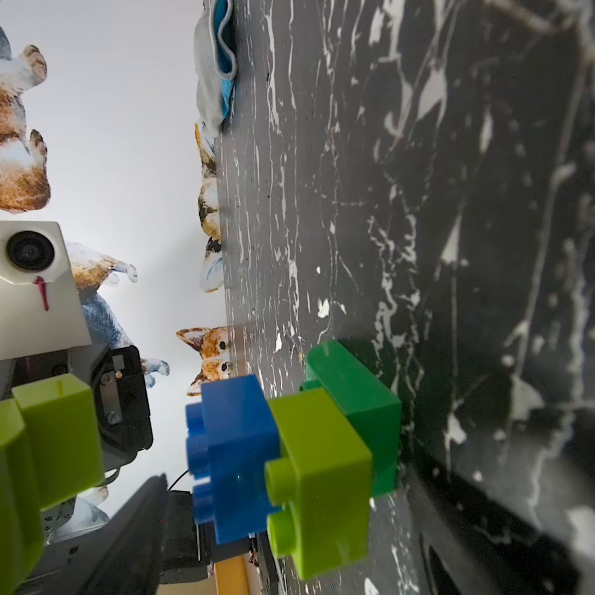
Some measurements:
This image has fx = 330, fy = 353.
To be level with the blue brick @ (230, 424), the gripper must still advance 7 millimeters.
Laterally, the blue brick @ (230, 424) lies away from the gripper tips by 17 millimeters to the left.
